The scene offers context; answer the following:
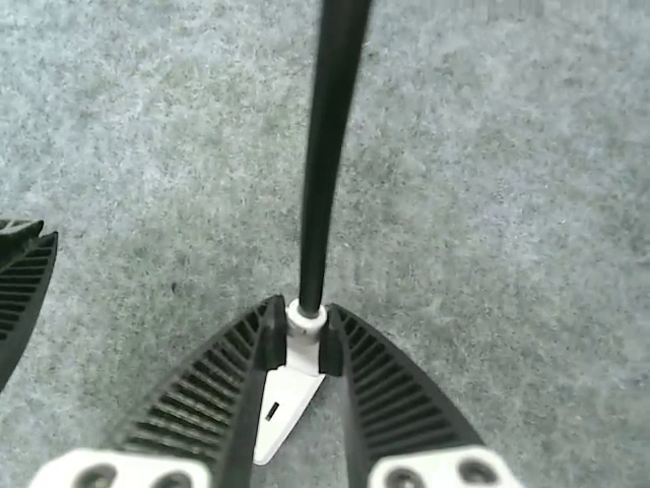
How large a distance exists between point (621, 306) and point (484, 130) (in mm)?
82

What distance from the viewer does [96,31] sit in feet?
0.667

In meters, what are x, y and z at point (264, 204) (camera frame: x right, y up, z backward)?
(-0.029, 0.016, -0.185)

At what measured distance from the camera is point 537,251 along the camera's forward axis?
173 millimetres

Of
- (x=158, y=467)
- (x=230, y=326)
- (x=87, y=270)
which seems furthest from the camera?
(x=87, y=270)

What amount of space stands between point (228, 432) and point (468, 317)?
113mm

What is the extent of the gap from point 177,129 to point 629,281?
0.612 ft

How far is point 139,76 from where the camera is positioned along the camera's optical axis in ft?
0.653

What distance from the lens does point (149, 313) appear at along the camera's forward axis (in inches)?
7.25

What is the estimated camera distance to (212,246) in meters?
0.185

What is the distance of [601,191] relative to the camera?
0.174 metres

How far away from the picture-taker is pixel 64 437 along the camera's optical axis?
0.180 meters

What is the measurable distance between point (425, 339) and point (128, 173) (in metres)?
0.139

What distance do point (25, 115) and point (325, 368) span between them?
0.592ft

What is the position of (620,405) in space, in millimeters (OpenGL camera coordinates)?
(101, -57, -163)

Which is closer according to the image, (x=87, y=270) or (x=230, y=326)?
(x=230, y=326)

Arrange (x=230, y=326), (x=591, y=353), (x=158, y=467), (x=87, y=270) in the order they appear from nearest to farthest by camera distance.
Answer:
(x=158, y=467)
(x=230, y=326)
(x=591, y=353)
(x=87, y=270)

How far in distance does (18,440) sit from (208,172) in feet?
0.431

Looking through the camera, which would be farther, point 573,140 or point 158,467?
point 573,140

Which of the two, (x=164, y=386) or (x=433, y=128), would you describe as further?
(x=433, y=128)

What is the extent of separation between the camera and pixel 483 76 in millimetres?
184

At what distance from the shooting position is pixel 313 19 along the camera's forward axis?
0.195 metres

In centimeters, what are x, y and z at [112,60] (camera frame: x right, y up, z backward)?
(-9.8, 8.0, -20.1)
